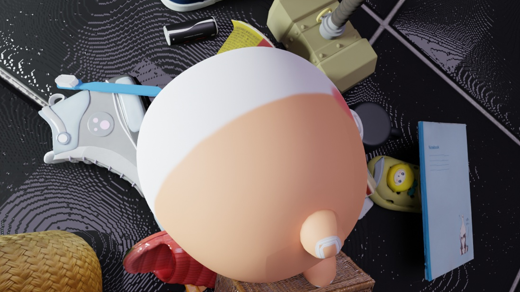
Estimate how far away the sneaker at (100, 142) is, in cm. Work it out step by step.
Opposite edges: (133, 76), (133, 187)
Real size parallel to the image plane ~ 15.8 cm
Apparent size = 187 - 76 = 111 px
Focal length ~ 430 px
Distance = focal length * real size / apparent size = 430 * 15.8 / 111 = 61.2 cm
